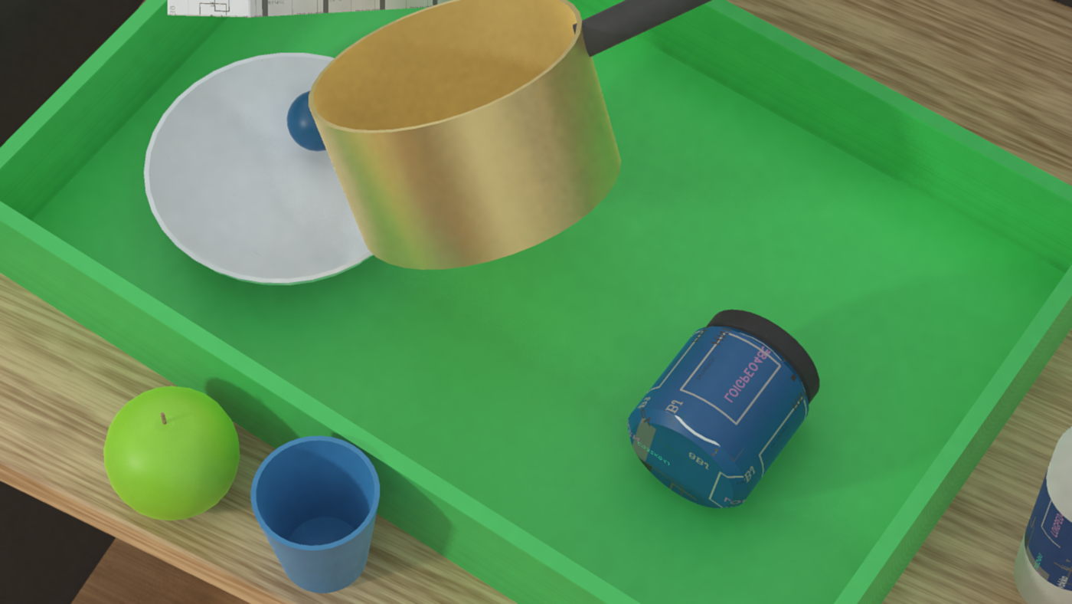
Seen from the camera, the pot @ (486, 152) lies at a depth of 5 ft.
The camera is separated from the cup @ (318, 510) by 5 ft.
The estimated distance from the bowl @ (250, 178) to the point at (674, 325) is 1 ft.
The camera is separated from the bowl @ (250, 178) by 6 ft.
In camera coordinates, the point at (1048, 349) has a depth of 5 ft.
